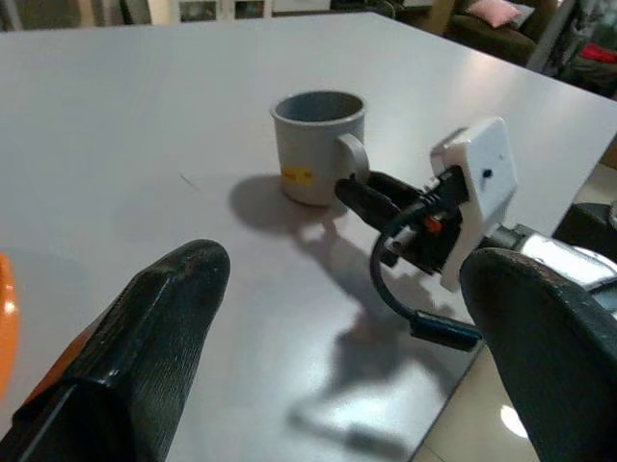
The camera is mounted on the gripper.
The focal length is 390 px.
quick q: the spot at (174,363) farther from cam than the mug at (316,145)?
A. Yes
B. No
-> B.
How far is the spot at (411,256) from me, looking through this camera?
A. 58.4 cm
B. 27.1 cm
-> B.
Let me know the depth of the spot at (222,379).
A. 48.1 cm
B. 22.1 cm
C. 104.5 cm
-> B.
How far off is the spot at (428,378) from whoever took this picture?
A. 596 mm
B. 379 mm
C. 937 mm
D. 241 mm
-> D.
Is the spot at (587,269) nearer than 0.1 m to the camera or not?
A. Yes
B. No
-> B.
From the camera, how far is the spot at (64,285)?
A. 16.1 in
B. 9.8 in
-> B.
